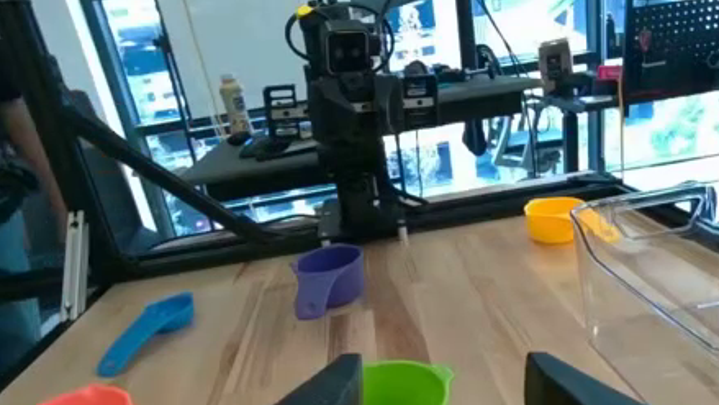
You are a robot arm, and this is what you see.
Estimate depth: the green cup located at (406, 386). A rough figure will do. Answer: 14 inches
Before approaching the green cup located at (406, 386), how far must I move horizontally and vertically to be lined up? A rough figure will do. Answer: left 0 inches, then down 5 inches
